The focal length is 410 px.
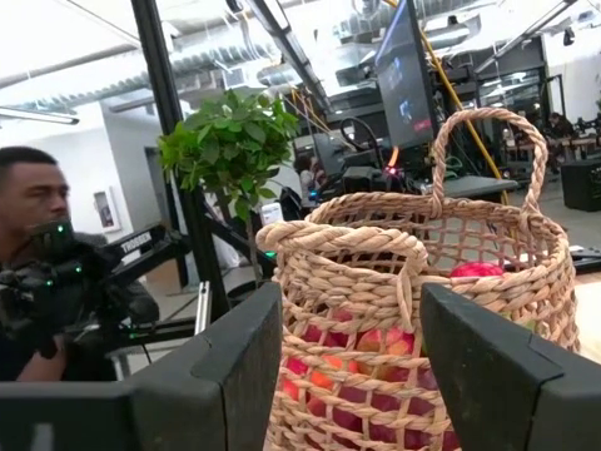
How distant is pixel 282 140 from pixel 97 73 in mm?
5059

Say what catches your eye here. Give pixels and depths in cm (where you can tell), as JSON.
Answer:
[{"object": "person", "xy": [23, 199]}, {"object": "basket", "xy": [353, 296], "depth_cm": 22.8}]

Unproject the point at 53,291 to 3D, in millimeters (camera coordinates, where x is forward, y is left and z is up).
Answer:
(766, 456, -122)

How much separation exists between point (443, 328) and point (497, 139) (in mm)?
4987

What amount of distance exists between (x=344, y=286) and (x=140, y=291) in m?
0.783

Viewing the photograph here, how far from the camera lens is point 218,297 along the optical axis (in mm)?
806

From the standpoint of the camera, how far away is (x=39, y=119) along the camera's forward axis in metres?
4.796

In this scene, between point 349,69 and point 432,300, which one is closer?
point 432,300

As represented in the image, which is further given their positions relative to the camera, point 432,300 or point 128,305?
point 128,305

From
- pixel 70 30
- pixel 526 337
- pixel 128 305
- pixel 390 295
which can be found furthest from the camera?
pixel 70 30

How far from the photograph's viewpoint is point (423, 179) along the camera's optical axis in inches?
60.11

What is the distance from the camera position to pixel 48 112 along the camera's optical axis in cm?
480.4

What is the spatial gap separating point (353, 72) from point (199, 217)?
4997 mm

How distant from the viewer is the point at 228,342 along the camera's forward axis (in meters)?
0.071

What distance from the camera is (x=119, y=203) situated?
498.9 cm

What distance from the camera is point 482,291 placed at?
0.223 meters

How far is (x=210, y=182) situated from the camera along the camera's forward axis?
0.676 m

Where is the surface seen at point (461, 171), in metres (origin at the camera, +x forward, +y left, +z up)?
(1.471, -0.596, 0.201)
